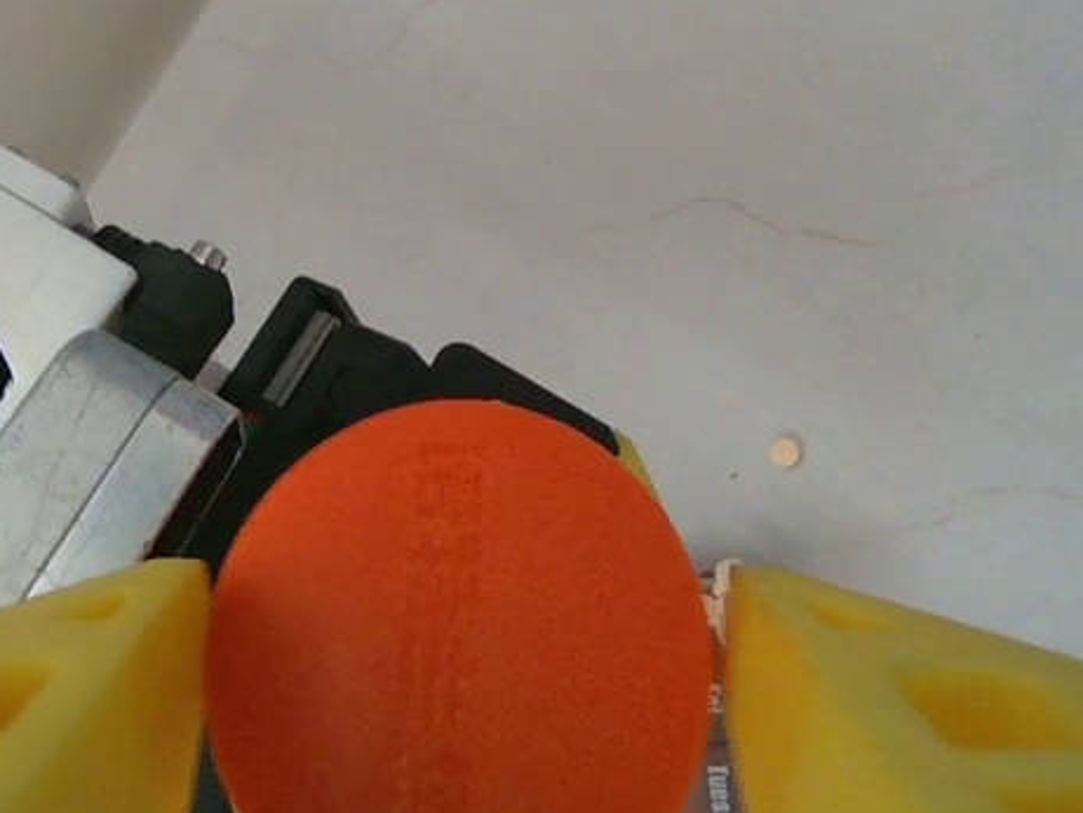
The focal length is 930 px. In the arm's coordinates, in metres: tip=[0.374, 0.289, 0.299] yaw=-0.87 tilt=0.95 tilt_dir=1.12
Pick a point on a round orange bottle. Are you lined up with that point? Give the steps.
Round orange bottle: at (452, 701)
Going straight down, the gripper lands at: (471, 607)
Error right in the picture ≈ 0.004 m
Error up in the picture ≈ -0.008 m
Picture right, in the arm's axes = (cos(yaw), sin(yaw)) = (cos(-0.87), sin(-0.87)) = (0.645, -0.764)
Picture up, in the arm's axes = (-sin(yaw), cos(yaw)) = (0.764, 0.645)
Move = error right × picture right + error up × picture up = 0.004 × (0.645, -0.764) + (-0.008) × (0.764, 0.645) = (-0.004, -0.008) m
New position = tip + move = (0.374, 0.289) + (-0.004, -0.008) = (0.370, 0.281) m
Distance to move = √((-0.004)² + (-0.008)²) = 0.009 m
Lined up (within 0.02 m)? 0.009 < 0.02, so yes
